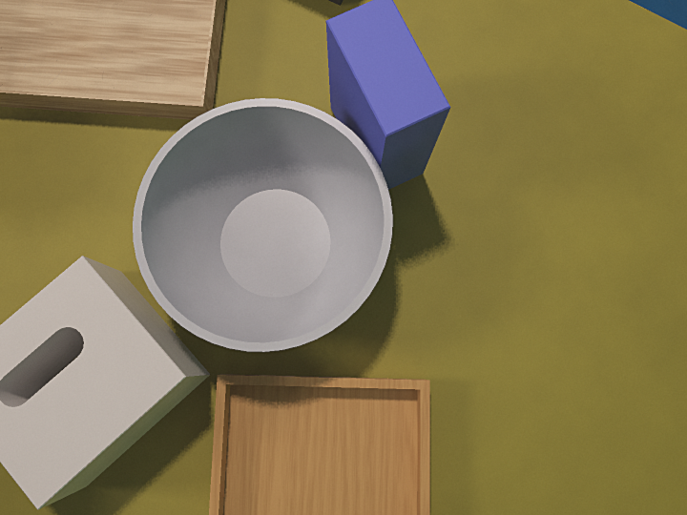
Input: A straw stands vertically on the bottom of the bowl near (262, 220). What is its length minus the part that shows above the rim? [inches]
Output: about 2.5 inches
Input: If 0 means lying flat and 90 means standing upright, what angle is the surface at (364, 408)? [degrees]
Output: about 0°
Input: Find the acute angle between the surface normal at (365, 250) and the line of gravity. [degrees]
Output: about 64°
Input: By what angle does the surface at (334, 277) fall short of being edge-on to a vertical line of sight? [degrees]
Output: about 40°
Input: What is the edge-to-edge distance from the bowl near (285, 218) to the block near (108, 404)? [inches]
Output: about 0.6 inches
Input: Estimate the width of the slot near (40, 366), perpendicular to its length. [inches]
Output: about 0.8 inches
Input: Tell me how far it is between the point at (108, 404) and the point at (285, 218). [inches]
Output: about 6.3 inches
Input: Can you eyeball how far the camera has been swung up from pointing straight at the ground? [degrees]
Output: about 10°
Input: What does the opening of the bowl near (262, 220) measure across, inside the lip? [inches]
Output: about 5.4 inches
